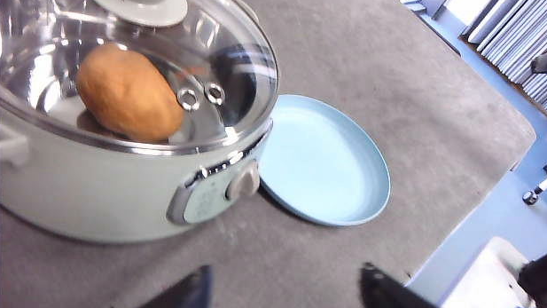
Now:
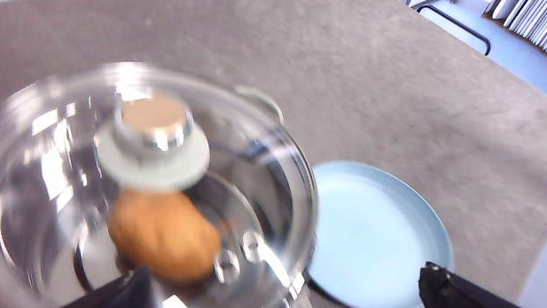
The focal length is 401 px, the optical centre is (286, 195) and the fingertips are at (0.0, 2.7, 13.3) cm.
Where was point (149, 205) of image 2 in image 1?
[121, 60]
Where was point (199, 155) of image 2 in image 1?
[178, 9]
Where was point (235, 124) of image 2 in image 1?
[220, 29]
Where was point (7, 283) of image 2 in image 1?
out of view
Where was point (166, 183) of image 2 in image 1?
[142, 20]
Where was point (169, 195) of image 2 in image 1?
[142, 57]
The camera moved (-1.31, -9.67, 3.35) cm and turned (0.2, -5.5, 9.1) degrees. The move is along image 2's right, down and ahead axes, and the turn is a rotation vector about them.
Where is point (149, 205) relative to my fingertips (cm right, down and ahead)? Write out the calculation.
Same point in image 1: (121, 60)
Lens distortion: small
With the camera's turn undone = (121, 60) rotated by (-0.2, 5.5, -9.1) degrees = (146, 90)
Disparity in y = 90 − 205 = -115 px
Pixels from centre = 90 − 195 = -105 px
Depth = (focal length × move down − pixels from centre × move ahead) / disparity = (401 × (-9.67) − (-105) × 3.35) / (-115) = (-3877.67 − (-351.75)) / (-115) = -3525.92 / (-115) = 30.7 cm
Right of the camera = (x − centre x) × depth / focal length = (149 − 286) × 30.7 / 401 = -10.5 cm
Down from the camera = (y − centre y) × depth / focal length = (205 − 195) × 30.7 / 401 = 0.8 cm
Offset = (right, down, depth) − fingertips = (-10.5, 0.8, 30.7) − (0.0, 2.7, 13.3) = (-10.5, -1.9, 17.4) cm
Would closing now pinch that exact spot? no
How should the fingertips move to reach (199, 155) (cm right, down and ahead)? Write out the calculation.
Same point in image 1: (178, 9)
Lens distortion: small
With the camera's turn undone = (178, 9) rotated by (-0.2, 5.5, -9.1) degrees = (191, 31)
Disparity in y = 31 − 155 = -124 px
Pixels from centre = 31 − 195 = -164 px
Depth = (focal length × move down − pixels from centre × move ahead) / disparity = (401 × (-9.67) − (-164) × 3.35) / (-124) = (-3877.67 − (-549.4)) / (-124) = -3328.27 / (-124) = 26.8 cm
Right of the camera = (x − centre x) × depth / focal length = (199 − 286) × 26.8 / 401 = -5.8 cm
Down from the camera = (y − centre y) × depth / focal length = (155 − 195) × 26.8 / 401 = -2.7 cm
Offset = (right, down, depth) − fingertips = (-5.8, -2.7, 26.8) − (0.0, 2.7, 13.3) = (-5.8, -5.4, 13.5) cm
Would closing now pinch that exact spot? no
